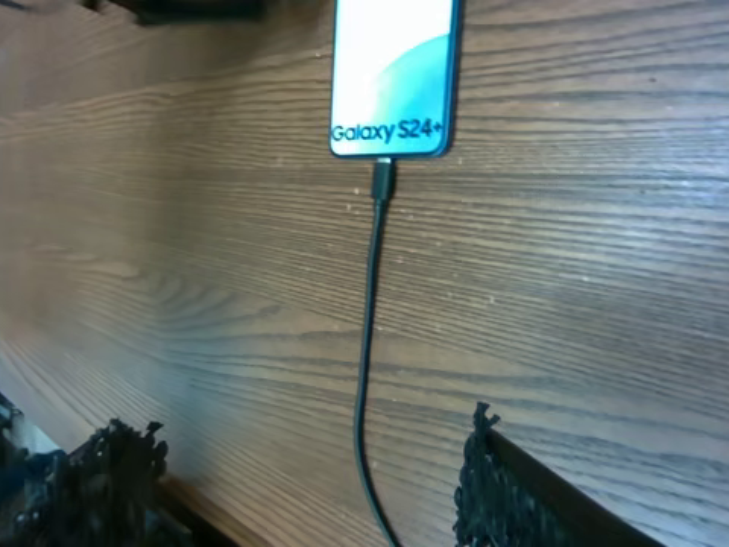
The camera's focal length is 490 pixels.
### lateral/vertical alignment correction for the phone
Reply in plain English.
1.7 in to the right and 2.9 in up in the tool frame.

### How far forward is the phone, measured from the fingertips along where the gripper points? Tell me briefly.
8.3 in or so.

